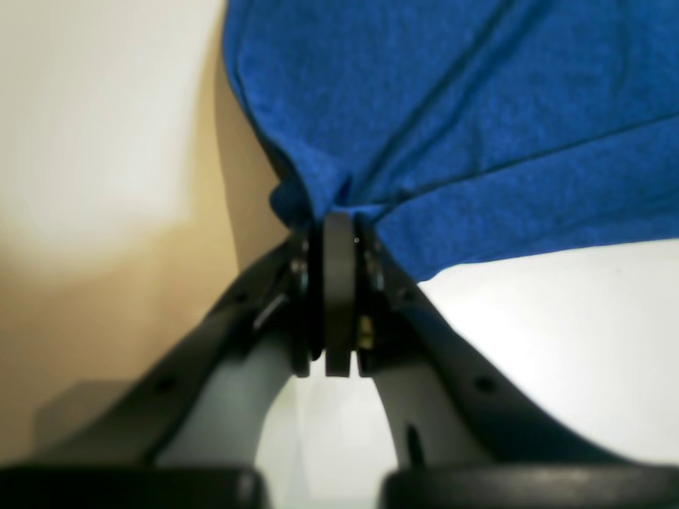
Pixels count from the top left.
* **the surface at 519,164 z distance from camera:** 6.2in.
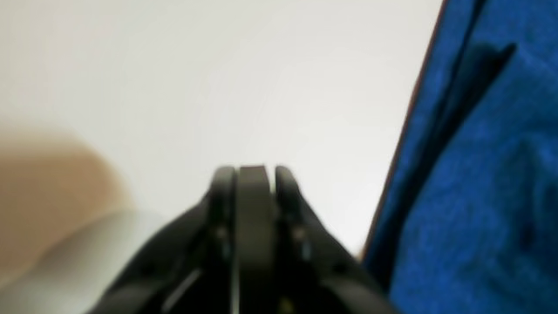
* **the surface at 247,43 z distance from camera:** 6.5in.
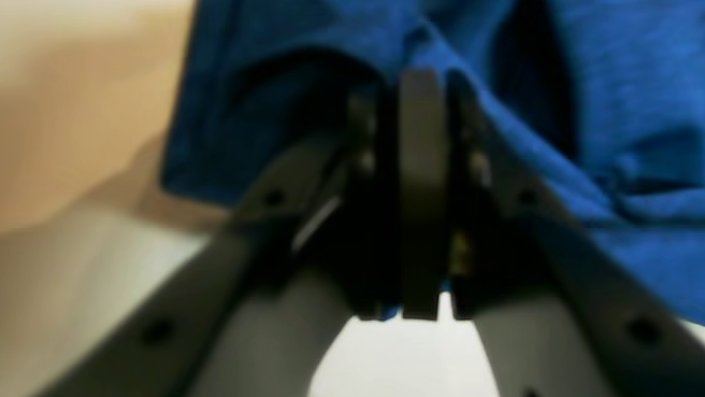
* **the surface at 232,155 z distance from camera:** 5.5in.
